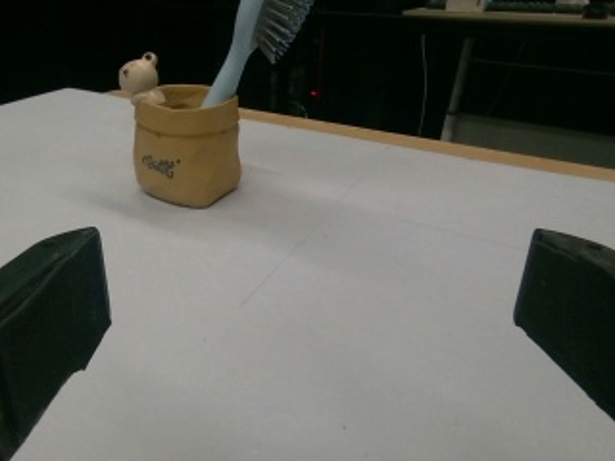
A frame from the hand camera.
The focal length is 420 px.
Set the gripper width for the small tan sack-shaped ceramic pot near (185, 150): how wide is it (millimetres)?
Roughly 76 mm.
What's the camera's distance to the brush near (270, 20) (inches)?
11.1 in or so.
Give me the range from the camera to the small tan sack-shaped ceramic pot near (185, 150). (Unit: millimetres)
The camera is 294 mm from the small tan sack-shaped ceramic pot near (185, 150).
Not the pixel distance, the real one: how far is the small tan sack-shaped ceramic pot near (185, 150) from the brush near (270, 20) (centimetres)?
Roughly 10.6 cm in a straight line.
